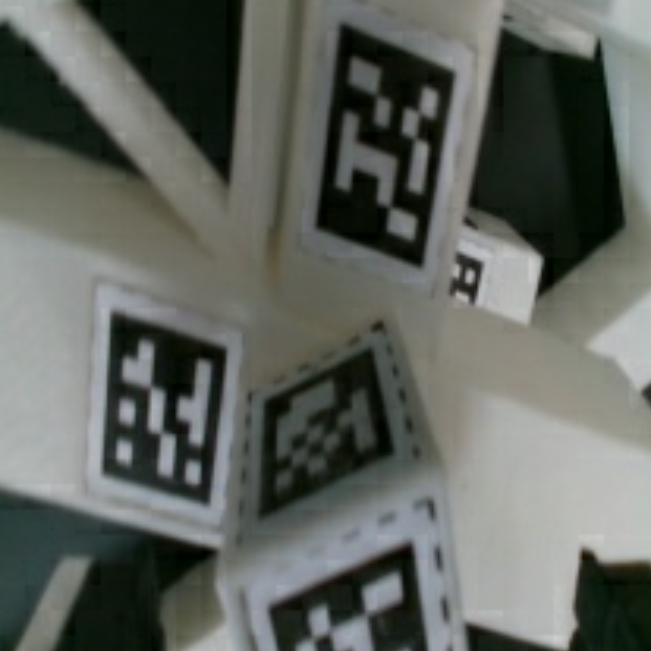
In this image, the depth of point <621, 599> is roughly 72 mm.
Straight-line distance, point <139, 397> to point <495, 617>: 77 mm.
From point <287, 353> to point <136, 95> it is 37 mm.
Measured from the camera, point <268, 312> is 89 mm away.
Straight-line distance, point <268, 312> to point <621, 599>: 61 mm.
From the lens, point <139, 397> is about 91 mm away.
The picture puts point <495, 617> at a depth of 107 mm.
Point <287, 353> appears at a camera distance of 90 mm.
